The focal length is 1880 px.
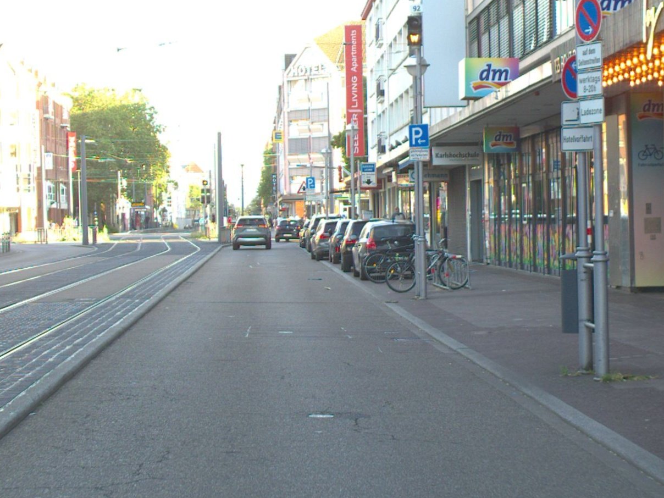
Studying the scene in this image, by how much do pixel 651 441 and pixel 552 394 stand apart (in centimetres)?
337

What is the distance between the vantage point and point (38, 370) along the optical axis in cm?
1763

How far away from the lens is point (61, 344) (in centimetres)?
2088

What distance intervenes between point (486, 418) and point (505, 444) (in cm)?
153

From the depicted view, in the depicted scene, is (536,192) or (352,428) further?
(536,192)

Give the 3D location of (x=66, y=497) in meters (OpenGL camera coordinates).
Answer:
(-1.44, -1.34, -10.17)

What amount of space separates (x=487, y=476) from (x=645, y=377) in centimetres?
588

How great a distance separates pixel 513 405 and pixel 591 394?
938 mm

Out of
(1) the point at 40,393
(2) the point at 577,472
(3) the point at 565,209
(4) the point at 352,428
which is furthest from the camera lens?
(3) the point at 565,209

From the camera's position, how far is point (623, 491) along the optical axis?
34.8 feet

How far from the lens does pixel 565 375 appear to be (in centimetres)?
1764

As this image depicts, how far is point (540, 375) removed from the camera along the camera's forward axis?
17703 mm

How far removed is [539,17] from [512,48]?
18.0ft

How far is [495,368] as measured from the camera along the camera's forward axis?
1926 centimetres

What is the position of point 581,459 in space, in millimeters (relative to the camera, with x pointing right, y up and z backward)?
(1571, -1317, -11924)

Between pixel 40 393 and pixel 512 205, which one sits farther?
pixel 512 205

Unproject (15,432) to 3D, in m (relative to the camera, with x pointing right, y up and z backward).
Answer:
(-2.17, -1.25, -12.84)

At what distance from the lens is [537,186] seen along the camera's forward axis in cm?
4561

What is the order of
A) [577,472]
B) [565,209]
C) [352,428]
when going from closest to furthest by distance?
[577,472] < [352,428] < [565,209]

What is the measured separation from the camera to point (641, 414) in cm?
1428

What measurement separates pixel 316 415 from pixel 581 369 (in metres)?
3.93

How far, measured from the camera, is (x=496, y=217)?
5628 centimetres

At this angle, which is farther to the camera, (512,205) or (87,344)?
(512,205)
